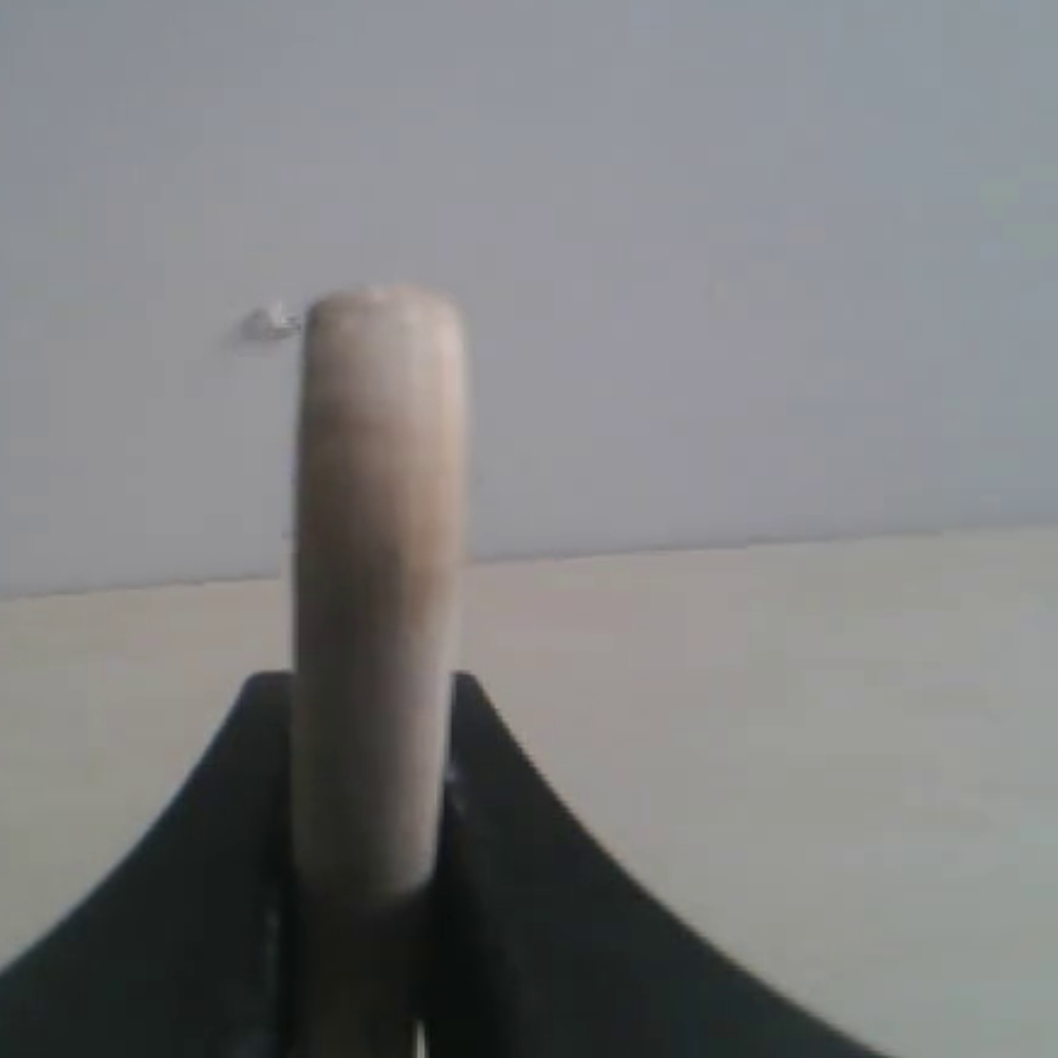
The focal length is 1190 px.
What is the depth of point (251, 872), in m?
0.079
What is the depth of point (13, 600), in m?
0.527
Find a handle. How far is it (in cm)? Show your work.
Location: (384, 389)
Edge pixels: (296, 671), (448, 676)
Size in pixels = sqrt((448 - 296)^2 + (676 - 671)^2) = 152 px
Actual size ≈ 1.0 cm
Distance from the camera = focal length * actual size / size in pixels = 1190 * 1.0 / 152 = 7.8 cm
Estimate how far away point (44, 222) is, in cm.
44.0
